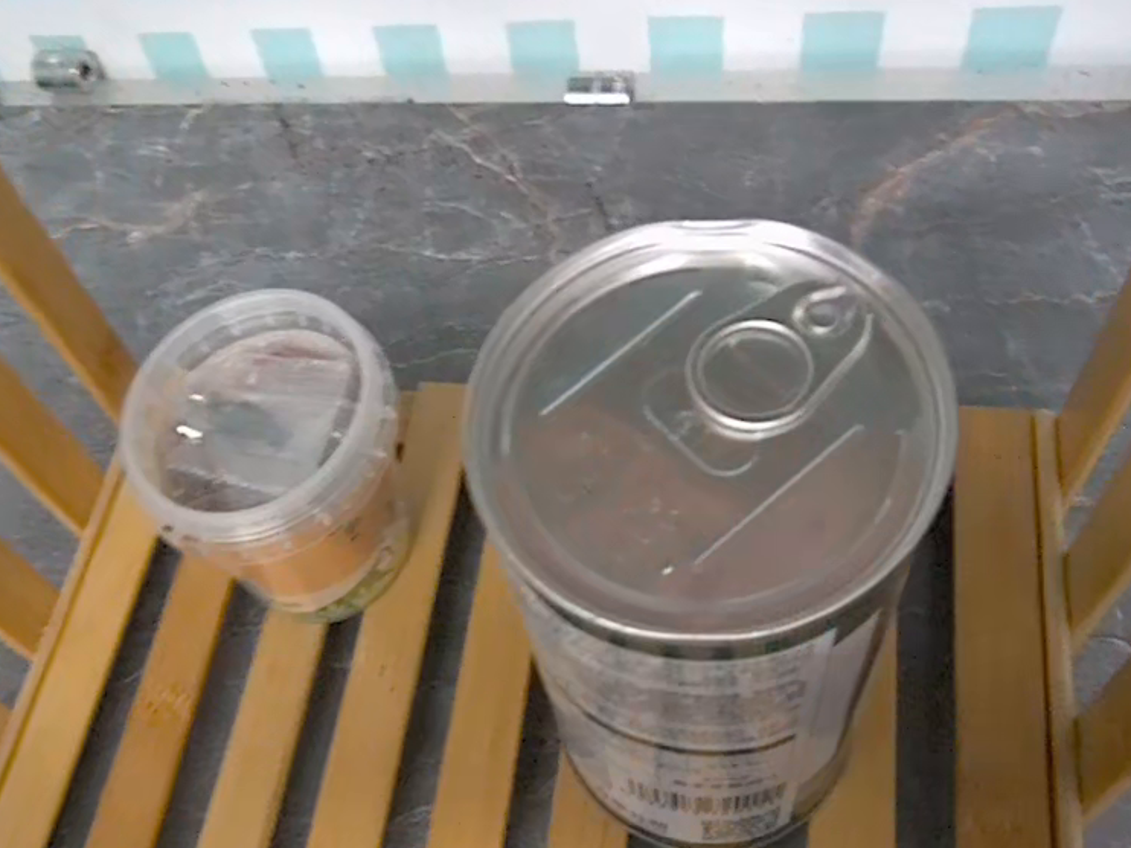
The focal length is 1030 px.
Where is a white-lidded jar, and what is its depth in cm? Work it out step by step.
Position in the image: (264, 406)
Endpoints: (212, 561), (356, 322)
Apparent size = √((356 - 212)² + (561 - 322)²) = 279 px
Real size ≈ 6.7 cm
Depth = focal length × real size / apparent size = 1030 × 6.7 / 279 = 24.7 cm
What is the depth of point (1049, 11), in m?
0.385
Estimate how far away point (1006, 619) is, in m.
0.261
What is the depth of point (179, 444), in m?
0.263
